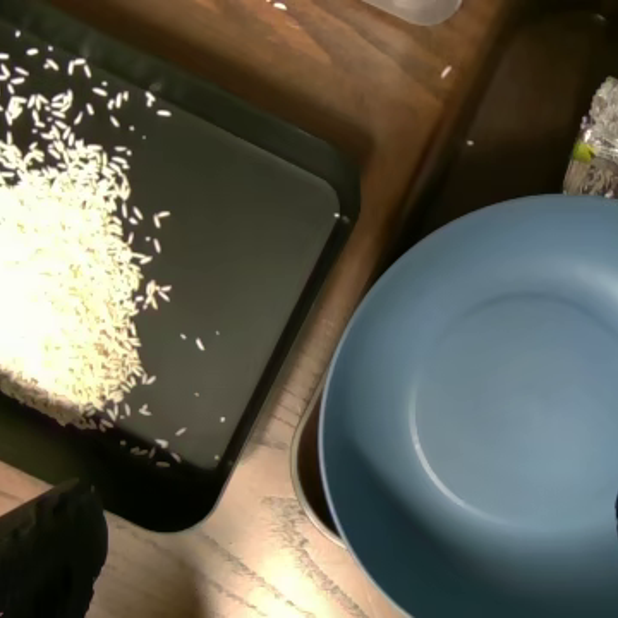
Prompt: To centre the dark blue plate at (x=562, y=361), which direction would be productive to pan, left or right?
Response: right

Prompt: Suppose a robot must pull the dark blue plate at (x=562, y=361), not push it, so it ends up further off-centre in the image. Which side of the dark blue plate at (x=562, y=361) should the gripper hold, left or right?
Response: right

